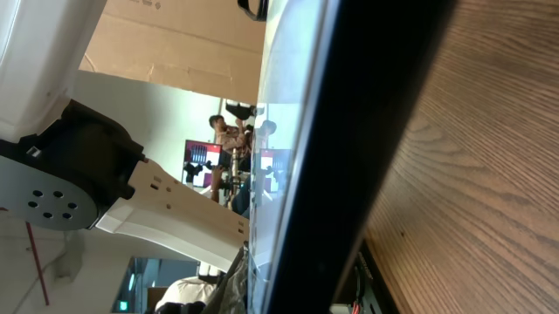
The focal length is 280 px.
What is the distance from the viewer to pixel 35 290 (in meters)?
3.75

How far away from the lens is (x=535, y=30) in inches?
9.57

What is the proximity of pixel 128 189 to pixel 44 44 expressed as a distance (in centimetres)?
12.2

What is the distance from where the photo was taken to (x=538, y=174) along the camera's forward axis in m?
0.22

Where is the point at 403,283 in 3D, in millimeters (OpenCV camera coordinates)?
(152, 154, 340)

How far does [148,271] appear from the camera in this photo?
4171 mm

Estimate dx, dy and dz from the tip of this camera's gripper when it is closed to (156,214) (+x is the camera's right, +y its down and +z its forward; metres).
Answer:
(-0.109, 0.018, 0.161)

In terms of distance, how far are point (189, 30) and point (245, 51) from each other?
0.481ft

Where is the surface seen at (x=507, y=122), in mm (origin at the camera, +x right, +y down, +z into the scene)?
(207, -30, 252)

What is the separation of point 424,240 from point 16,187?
383 mm

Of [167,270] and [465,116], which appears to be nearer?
[465,116]

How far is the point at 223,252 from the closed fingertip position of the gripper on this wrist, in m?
0.22

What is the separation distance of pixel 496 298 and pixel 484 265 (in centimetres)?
2.6

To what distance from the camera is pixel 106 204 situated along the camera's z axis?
0.772 feet

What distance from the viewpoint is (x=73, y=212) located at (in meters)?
0.22

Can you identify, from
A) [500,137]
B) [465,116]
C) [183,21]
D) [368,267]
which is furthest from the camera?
[183,21]

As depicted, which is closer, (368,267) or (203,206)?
(203,206)

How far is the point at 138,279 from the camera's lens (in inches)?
161.83

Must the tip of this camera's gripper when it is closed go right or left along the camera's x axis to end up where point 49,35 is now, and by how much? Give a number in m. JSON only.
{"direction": "left", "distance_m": 0.138}

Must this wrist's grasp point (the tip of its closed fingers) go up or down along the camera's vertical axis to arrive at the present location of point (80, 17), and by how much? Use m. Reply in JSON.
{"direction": "up", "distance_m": 0.122}

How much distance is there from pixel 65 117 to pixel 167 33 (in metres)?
0.53

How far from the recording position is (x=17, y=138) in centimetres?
19.6

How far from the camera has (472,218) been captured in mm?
268

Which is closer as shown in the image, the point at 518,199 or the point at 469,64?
the point at 518,199

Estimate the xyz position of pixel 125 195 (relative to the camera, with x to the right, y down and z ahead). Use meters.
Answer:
(-0.128, 0.034, 0.239)

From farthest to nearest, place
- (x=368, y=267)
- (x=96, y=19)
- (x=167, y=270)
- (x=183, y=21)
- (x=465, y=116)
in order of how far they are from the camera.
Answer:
(x=167, y=270), (x=183, y=21), (x=368, y=267), (x=465, y=116), (x=96, y=19)

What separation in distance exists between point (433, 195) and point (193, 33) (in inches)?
25.40
